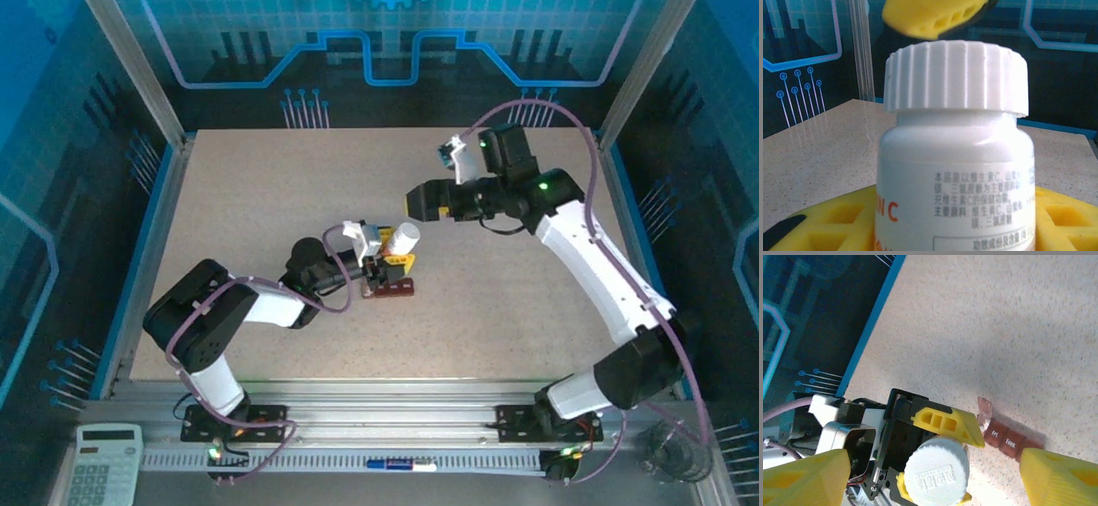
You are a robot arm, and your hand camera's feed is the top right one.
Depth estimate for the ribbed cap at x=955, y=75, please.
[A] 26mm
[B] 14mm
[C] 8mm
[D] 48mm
[D] 48mm
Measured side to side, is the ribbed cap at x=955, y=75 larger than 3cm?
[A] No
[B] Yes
[A] No
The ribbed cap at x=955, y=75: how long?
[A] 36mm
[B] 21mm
[A] 36mm
